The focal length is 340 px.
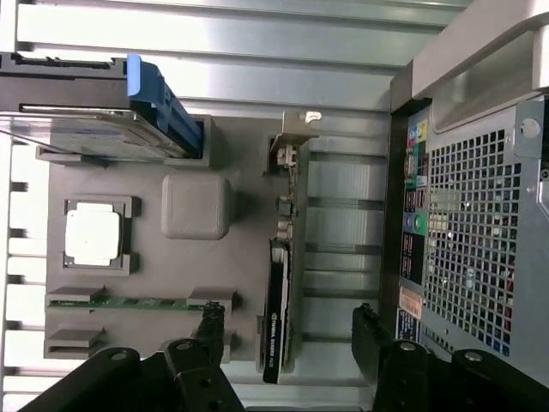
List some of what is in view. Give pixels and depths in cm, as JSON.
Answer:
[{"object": "gpu", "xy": [277, 291], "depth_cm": 21.5}]

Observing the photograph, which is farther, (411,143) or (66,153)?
(411,143)

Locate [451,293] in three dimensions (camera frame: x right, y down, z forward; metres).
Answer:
(0.111, 0.053, 0.210)

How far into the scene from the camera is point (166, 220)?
148 mm

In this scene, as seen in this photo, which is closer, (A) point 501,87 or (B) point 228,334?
(A) point 501,87

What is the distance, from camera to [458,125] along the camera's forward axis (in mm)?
208

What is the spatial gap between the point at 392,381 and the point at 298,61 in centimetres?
27.2

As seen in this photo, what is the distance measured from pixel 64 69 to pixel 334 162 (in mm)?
213

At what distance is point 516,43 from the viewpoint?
0.166 meters

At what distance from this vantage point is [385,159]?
298 mm

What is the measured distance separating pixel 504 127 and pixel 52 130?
22.7 cm

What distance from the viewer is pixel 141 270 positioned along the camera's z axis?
0.941 feet

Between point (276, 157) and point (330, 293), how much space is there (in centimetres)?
13.0

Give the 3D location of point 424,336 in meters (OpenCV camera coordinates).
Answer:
(0.108, 0.091, 0.240)

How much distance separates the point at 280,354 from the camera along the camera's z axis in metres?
0.216

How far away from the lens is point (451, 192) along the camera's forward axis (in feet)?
0.695

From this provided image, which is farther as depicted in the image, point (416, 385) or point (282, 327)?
point (282, 327)

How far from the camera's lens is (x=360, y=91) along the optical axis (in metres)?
0.296
